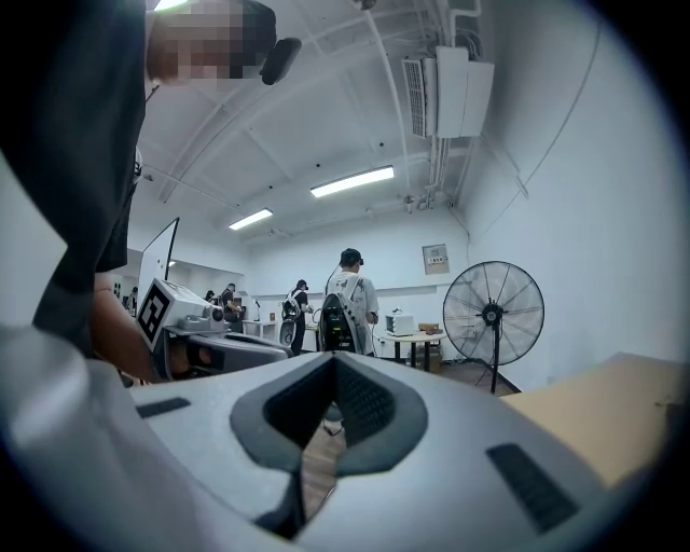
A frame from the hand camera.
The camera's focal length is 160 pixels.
Comparing point [394, 253] with point [302, 178], the object at greater depth is point [394, 253].
The depth of point [429, 182] is 2.57 m.
From where the picture was taken, point [414, 366] is about 2.30 m away.
The z-distance from the camera to point [270, 300] is 4.53 m.
The camera sees point [382, 190] at a depth of 2.97 m.
The segment joining point [270, 300] and point [394, 253] has a length of 3.57 m.
The estimated depth of point [380, 329] from the camera is 3.23 m.
